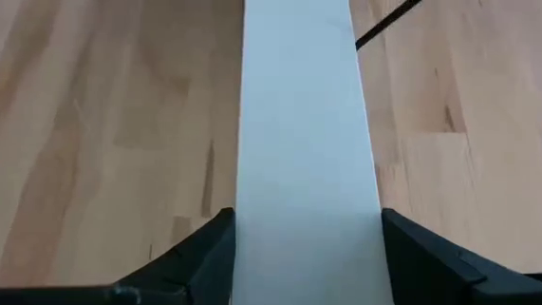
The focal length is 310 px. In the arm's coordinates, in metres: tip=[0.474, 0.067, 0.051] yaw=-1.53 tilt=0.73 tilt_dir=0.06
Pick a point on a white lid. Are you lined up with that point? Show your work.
White lid: at (303, 142)
Where the gripper would land if lowered vertically: (309, 224)
Error right in the picture ≈ -0.002 m
Error up in the picture ≈ 0.031 m
Picture right, in the arm's axes = (cos(yaw), sin(yaw)) = (cos(-1.53), sin(-1.53)) = (0.041, -0.999)
Picture up, in the arm's axes = (-sin(yaw), cos(yaw)) = (0.999, 0.041)
Move = error right × picture right + error up × picture up = -0.002 × (0.041, -0.999) + 0.031 × (0.999, 0.041) = (0.031, 0.003) m
Goal = tip + move = (0.474, 0.067) + (0.031, 0.003) = (0.505, 0.070) m
Length of the move = √(0.031² + 0.003²) = 0.031 m
Lined up (within 0.02 m)? 0.031 ≥ 0.02, so no
